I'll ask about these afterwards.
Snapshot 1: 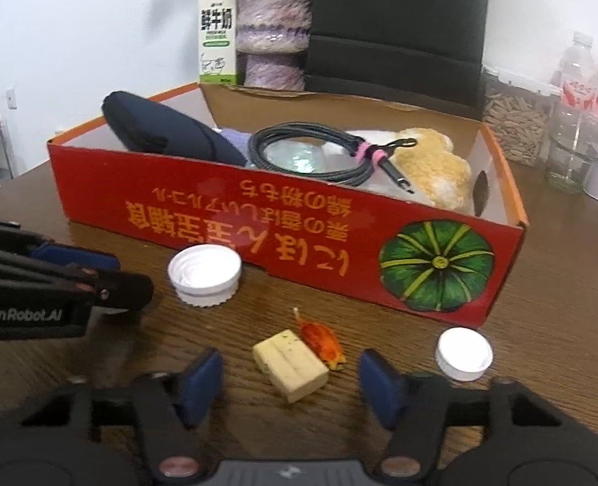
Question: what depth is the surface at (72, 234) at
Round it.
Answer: 26 centimeters

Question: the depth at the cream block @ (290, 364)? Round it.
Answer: 16 centimeters

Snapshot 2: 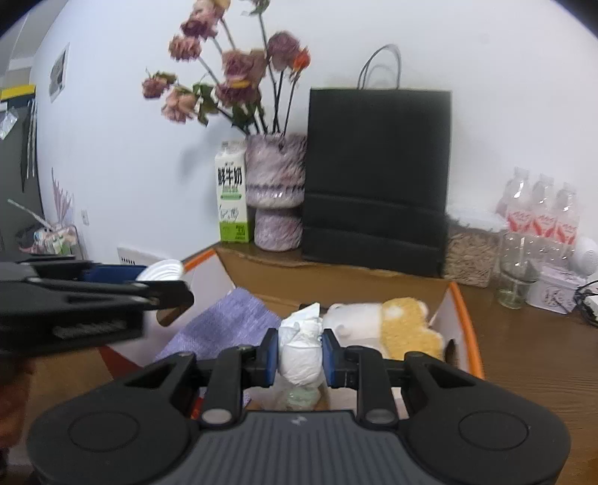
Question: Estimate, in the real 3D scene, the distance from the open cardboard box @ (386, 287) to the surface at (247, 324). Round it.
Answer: 17 centimeters

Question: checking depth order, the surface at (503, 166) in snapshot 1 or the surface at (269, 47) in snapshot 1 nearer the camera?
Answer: the surface at (503, 166) in snapshot 1

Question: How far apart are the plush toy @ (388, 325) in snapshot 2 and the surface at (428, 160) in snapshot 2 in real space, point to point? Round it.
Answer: 28 centimeters

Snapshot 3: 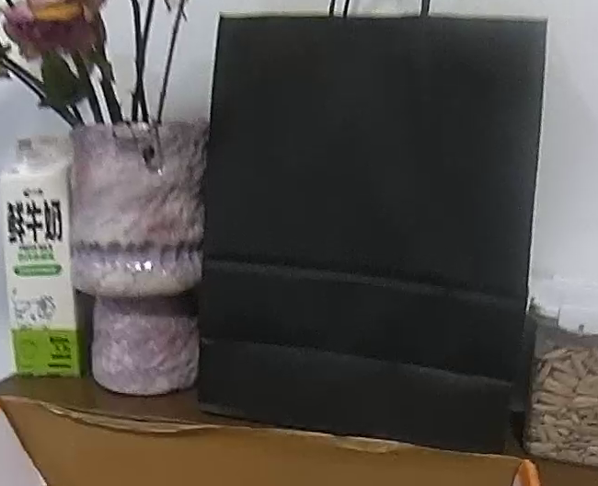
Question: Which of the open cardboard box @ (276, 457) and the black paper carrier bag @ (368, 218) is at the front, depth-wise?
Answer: the open cardboard box

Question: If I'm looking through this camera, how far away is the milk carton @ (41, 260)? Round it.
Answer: 62 centimeters

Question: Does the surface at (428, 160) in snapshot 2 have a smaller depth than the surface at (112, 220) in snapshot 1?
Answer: no

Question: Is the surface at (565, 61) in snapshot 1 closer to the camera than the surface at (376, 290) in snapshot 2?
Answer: no

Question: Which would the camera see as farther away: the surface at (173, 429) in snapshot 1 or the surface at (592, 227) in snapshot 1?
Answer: the surface at (592, 227) in snapshot 1

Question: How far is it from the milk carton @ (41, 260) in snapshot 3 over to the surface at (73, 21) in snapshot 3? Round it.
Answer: 25 centimeters

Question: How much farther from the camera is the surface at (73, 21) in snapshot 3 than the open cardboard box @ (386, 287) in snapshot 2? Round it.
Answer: 14 centimeters

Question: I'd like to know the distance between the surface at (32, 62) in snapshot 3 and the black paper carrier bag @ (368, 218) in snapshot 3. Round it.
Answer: 34 centimeters

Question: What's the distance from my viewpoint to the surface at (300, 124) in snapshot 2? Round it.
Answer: 55 centimeters

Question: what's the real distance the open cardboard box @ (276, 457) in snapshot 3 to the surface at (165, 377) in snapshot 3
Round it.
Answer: 25 centimeters

